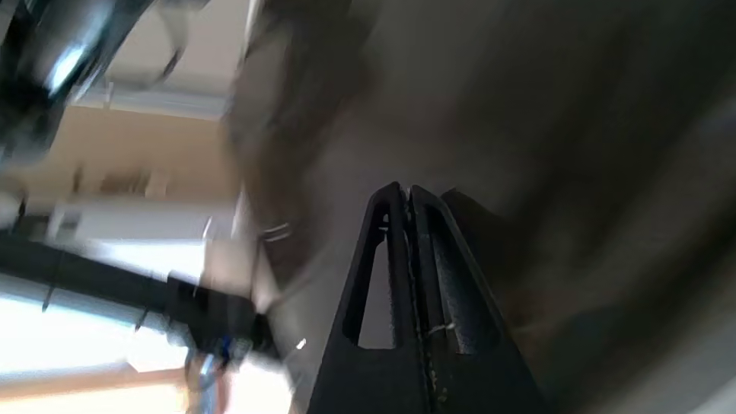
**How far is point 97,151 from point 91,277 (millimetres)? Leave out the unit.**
1907

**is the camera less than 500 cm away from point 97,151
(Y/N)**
Y

